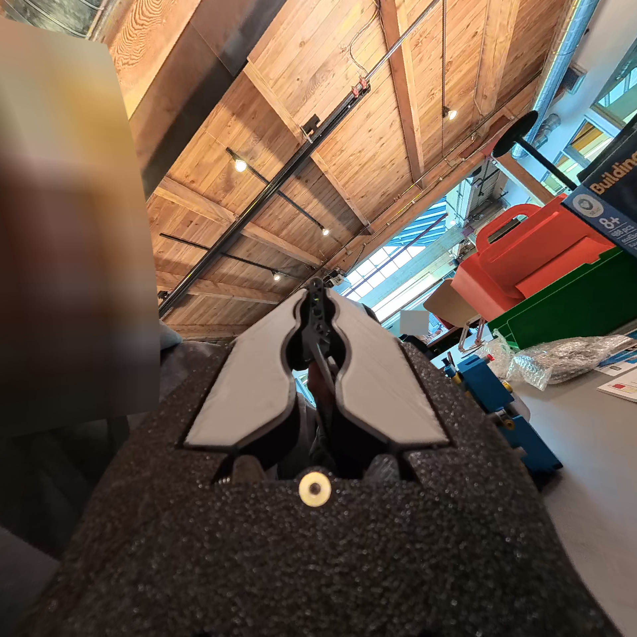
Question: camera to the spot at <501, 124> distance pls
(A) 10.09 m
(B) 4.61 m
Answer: B

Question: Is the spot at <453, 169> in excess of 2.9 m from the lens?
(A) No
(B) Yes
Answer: B

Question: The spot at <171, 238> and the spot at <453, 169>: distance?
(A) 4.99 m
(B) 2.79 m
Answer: A

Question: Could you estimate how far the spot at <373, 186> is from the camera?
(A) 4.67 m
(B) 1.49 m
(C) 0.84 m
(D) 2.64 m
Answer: A

